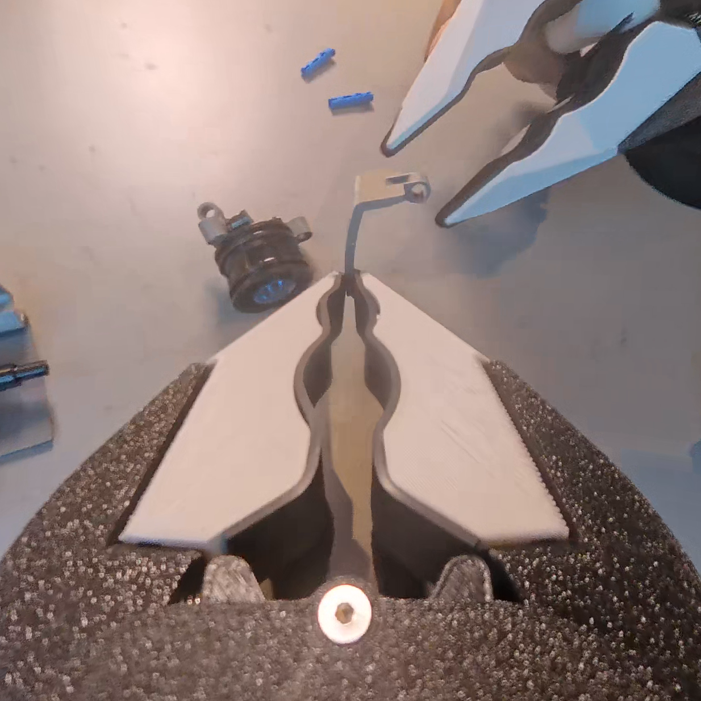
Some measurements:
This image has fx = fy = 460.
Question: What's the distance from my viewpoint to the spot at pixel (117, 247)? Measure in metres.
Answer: Estimated at 0.172 metres.

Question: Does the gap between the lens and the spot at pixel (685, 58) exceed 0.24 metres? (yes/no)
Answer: no

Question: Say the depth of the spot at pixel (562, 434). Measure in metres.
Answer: I'd estimate 0.081 metres.

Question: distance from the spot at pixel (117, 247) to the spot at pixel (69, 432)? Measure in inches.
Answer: Best guess: 2.7 inches.

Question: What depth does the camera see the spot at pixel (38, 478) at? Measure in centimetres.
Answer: 14.2 centimetres.

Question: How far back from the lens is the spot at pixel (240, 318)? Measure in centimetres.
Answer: 17.5 centimetres, roughly.

